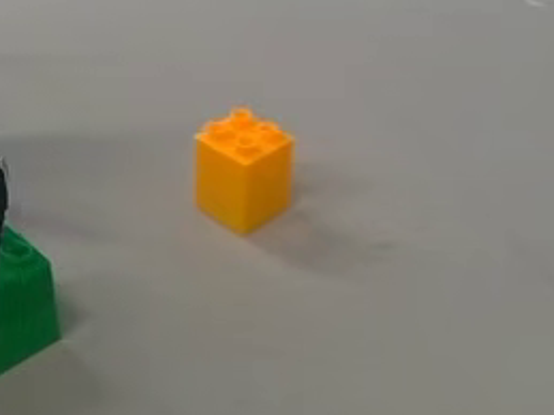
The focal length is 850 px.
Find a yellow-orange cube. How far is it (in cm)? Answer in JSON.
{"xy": [242, 150], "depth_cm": 33.0}
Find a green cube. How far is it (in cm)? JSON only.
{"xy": [24, 321], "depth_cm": 27.4}
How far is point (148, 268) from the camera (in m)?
0.321
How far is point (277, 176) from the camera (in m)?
0.344
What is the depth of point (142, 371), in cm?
27.7
